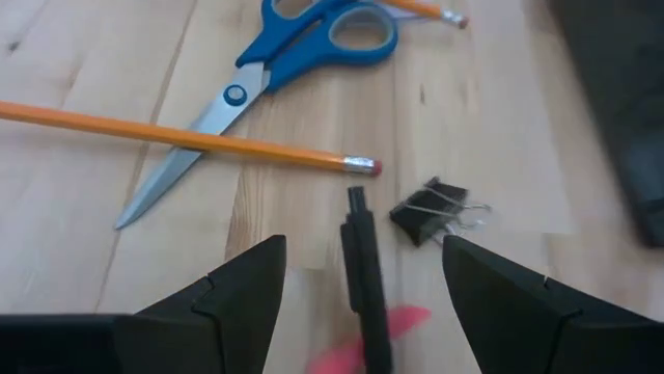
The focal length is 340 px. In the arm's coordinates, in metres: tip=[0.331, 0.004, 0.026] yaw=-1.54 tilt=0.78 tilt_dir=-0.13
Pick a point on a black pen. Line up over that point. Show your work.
Black pen: pixel (362, 272)
Going straight down, the gripper lands at: (361, 250)
Offset right in the image ≈ 0.001 m
Offset up in the image ≈ -0.008 m
Image right, in the arm's axes = (cos(yaw), sin(yaw)) = (cos(-1.54), sin(-1.54)) = (0.031, -1.000)
Image up, in the arm's axes = (-sin(yaw), cos(yaw)) = (1.000, 0.031)
Move = offset right · image right + offset up · image up = 0.001 · (0.031, -1.000) + (-0.008) · (1.000, 0.031) = (-0.008, -0.001) m
Goal = tip + move = (0.331, 0.004) + (-0.008, -0.001) = (0.323, 0.003) m
Length of the move = √((-0.008)² + (-0.001)²) = 0.008 m
Already lined up (within 0.02 m)? 0.008 < 0.02, so yes
